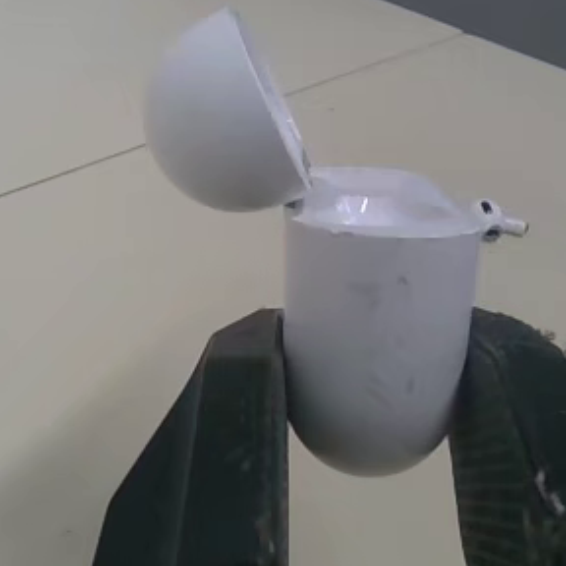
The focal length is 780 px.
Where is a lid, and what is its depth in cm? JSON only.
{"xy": [221, 132], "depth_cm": 7.6}
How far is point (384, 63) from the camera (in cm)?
53.9
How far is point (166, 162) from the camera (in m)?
0.080
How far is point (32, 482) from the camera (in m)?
0.167
